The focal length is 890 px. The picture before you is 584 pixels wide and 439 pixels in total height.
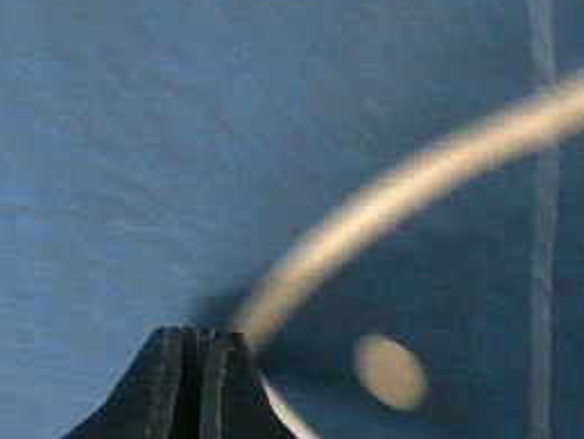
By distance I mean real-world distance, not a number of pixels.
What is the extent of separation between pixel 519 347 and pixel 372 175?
1.25 inches

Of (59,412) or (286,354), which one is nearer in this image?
(286,354)

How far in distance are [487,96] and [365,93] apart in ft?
0.052

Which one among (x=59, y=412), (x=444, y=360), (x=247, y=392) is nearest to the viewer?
(x=247, y=392)

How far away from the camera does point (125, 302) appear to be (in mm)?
156

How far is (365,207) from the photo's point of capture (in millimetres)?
126

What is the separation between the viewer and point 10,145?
0.150 metres

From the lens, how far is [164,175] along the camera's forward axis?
5.46 inches

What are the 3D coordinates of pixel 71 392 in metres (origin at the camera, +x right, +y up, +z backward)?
(-0.044, -0.035, -0.175)

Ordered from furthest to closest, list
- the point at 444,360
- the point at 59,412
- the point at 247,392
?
the point at 59,412, the point at 444,360, the point at 247,392

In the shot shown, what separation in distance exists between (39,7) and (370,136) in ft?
0.180

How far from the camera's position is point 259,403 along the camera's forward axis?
4.22 inches

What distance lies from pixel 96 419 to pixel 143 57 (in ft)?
0.181

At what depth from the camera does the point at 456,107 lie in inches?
4.47

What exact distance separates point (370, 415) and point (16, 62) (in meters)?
0.080

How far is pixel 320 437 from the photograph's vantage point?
5.93 inches

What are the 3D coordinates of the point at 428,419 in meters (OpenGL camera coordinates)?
(0.021, -0.031, -0.139)

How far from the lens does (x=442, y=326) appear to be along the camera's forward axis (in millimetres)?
130

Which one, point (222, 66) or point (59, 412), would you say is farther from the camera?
point (59, 412)

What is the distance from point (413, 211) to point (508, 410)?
0.111ft

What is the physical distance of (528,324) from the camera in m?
0.123

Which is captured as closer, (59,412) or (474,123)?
(474,123)

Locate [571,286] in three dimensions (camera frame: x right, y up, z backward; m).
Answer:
(0.036, -0.009, -0.118)
